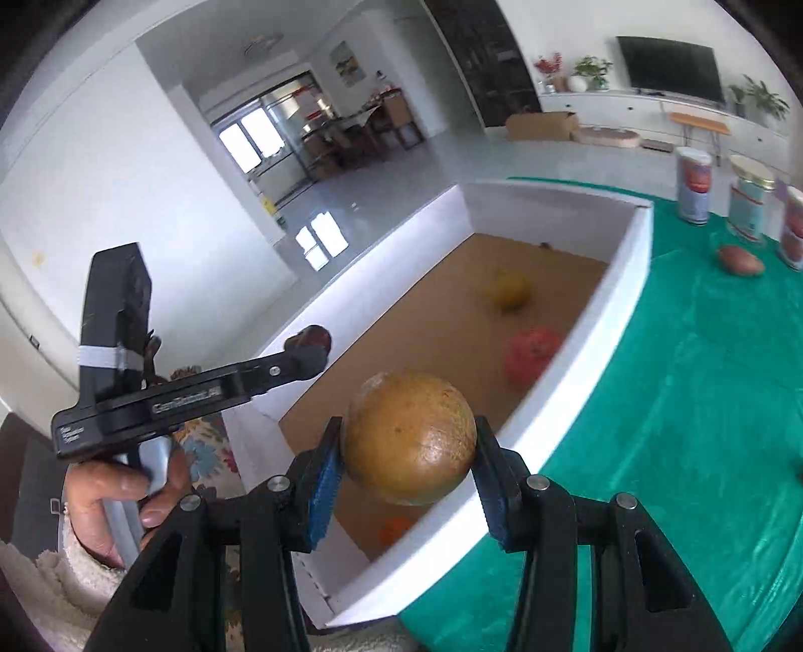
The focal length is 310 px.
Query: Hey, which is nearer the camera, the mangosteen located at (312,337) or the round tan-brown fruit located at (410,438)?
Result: round tan-brown fruit
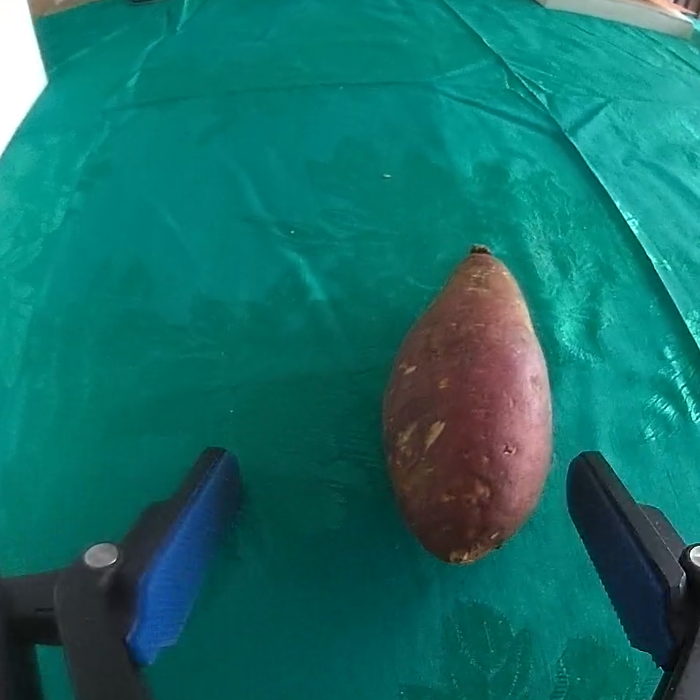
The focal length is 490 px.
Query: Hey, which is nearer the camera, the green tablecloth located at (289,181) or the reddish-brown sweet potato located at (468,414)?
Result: reddish-brown sweet potato
